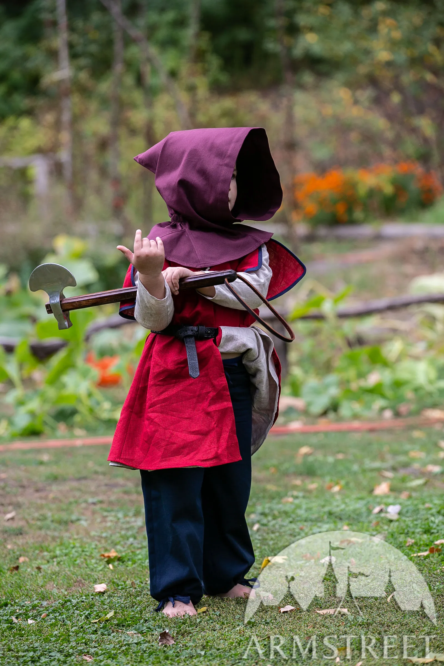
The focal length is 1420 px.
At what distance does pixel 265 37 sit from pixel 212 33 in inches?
78.0

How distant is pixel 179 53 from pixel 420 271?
1891 cm

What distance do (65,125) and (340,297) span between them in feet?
40.2

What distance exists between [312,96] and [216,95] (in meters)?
3.80

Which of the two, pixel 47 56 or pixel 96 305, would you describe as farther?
pixel 47 56

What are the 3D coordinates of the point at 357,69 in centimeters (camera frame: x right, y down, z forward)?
(272, -527, 2836)

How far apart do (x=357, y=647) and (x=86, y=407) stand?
695cm

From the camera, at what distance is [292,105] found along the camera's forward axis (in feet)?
63.3

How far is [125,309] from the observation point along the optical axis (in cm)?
467

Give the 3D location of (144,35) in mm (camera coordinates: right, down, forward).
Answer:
(-1105, -4239, 20156)

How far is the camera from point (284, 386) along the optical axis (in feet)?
40.2

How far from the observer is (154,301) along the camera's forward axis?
4293 mm

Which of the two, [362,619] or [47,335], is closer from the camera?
[362,619]

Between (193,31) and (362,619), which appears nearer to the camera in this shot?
(362,619)

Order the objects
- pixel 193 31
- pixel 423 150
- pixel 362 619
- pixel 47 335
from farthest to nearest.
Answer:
pixel 423 150 > pixel 193 31 > pixel 47 335 > pixel 362 619

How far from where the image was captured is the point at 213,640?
425 cm

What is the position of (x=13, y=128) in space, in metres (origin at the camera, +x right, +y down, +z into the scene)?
(-5.02, -4.93, 34.12)

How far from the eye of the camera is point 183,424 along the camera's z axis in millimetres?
4547

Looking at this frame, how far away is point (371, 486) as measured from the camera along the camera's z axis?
7.73 metres

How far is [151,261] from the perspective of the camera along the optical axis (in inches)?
163

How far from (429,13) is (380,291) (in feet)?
32.2

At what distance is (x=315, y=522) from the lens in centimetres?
658

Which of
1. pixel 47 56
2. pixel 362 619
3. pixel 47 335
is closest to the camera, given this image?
pixel 362 619
